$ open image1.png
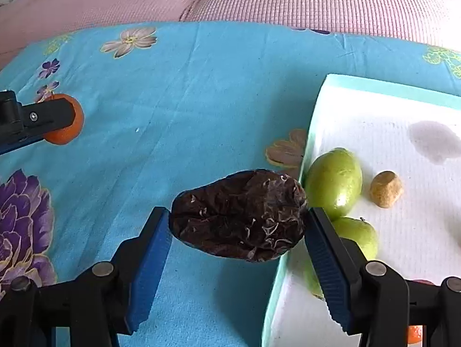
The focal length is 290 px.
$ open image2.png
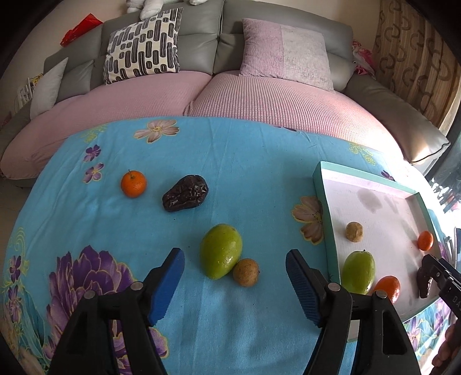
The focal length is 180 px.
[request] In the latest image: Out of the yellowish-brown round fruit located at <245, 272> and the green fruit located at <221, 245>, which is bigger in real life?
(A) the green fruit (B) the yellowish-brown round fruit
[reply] (A) the green fruit
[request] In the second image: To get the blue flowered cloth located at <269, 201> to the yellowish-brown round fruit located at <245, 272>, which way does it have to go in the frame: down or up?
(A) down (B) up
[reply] (A) down
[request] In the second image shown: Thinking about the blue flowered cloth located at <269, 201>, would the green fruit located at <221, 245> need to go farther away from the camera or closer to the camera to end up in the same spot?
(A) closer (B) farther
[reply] (B) farther
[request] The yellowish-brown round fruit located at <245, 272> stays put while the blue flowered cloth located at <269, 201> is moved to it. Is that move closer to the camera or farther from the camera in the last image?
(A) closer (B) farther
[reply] (A) closer
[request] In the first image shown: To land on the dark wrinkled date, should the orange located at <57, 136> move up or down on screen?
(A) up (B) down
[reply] (B) down
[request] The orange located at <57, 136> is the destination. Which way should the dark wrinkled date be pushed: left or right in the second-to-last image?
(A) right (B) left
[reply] (B) left
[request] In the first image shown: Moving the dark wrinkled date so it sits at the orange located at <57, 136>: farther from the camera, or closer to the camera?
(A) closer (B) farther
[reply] (B) farther
